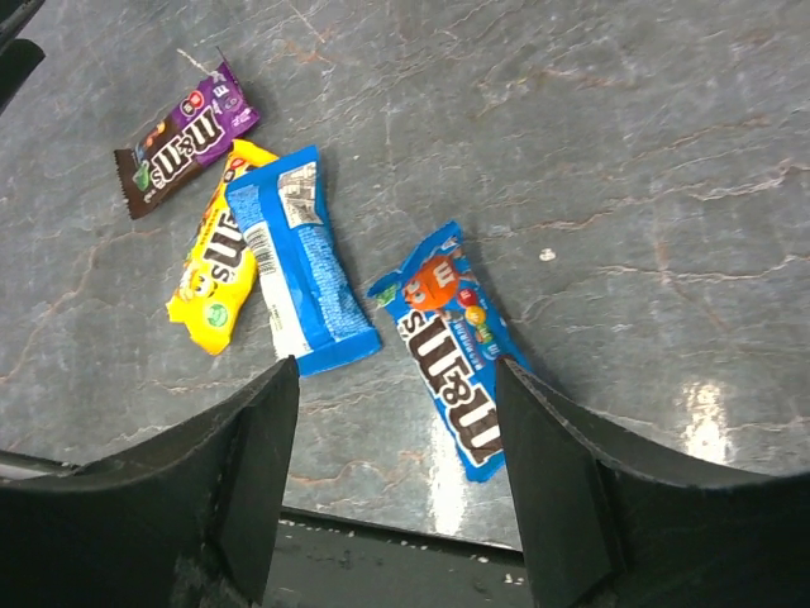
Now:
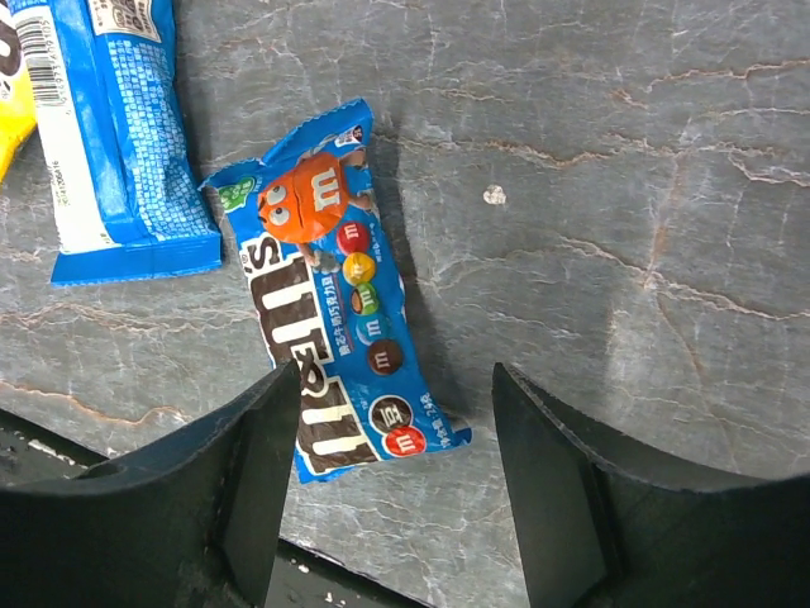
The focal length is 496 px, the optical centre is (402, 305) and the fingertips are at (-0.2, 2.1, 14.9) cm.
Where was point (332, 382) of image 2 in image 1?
[476, 389]
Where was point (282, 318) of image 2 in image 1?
[434, 358]
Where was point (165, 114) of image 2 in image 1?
[333, 261]
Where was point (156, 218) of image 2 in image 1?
[336, 325]
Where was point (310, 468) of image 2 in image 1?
[473, 461]
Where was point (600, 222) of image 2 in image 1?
[619, 251]
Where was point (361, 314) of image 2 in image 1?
[483, 343]
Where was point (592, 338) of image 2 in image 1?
[641, 324]
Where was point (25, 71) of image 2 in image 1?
[251, 259]
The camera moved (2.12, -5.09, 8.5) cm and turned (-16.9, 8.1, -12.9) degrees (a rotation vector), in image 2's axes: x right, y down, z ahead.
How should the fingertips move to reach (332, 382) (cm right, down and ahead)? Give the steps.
Same point in image 1: (476, 389)
Lens distortion: small
With the camera's turn undone = (476, 389) rotated by (16.9, -8.1, 12.9) degrees = (401, 249)
Shift in y = 249 - 382 = -133 px
Pixels from centre = 249 - 305 = -56 px
Depth = (focal length * move down - pixels from centre * move ahead) / shift = (496 * (-5.09) - (-56) * 8.5) / (-133) = (-2524.64 - (-476)) / (-133) = -2048.64 / (-133) = 15.4 cm
Right of the camera = (x - centre x) * depth / focal length = (332 - 402) * 15.4 / 496 = -2.2 cm
Down from the camera = (y - centre y) * depth / focal length = (382 - 305) * 15.4 / 496 = 2.4 cm
From the fingertips = (right, down, depth) - fingertips = (-2.2, 2.4, 15.4) - (-0.2, 2.1, 14.9) = (-2.0, 0.3, 0.5) cm
Between the fingers? yes
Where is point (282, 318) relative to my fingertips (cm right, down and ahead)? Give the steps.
Same point in image 1: (434, 358)
Lens distortion: small
With the camera's turn undone = (434, 358) rotated by (16.9, -8.1, 12.9) degrees = (368, 209)
Shift in y = 209 - 318 = -109 px
Pixels from centre = 209 - 305 = -96 px
Depth = (focal length * move down - pixels from centre * move ahead) / shift = (496 * (-5.09) - (-96) * 8.5) / (-109) = (-2524.64 - (-816)) / (-109) = -1708.64 / (-109) = 15.7 cm
Right of the camera = (x - centre x) * depth / focal length = (282 - 402) * 15.7 / 496 = -3.8 cm
Down from the camera = (y - centre y) * depth / focal length = (318 - 305) * 15.7 / 496 = 0.4 cm
From the fingertips = (right, down, depth) - fingertips = (-3.8, 0.4, 15.7) - (-0.2, 2.1, 14.9) = (-3.6, -1.7, 0.8) cm
Between the fingers? no
